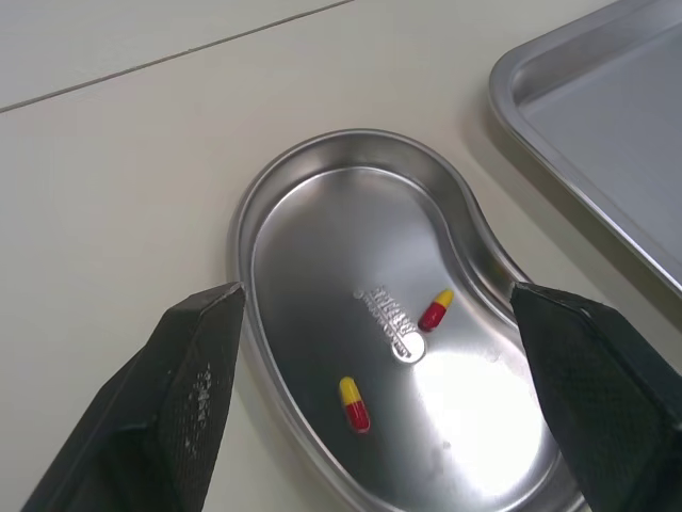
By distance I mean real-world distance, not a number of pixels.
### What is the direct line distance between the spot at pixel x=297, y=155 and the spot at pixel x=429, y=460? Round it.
15 cm

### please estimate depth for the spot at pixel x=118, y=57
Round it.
About 26 cm.

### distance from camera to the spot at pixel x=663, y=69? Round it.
I'd say 28 cm.

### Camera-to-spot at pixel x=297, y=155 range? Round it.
Maybe 21 cm.

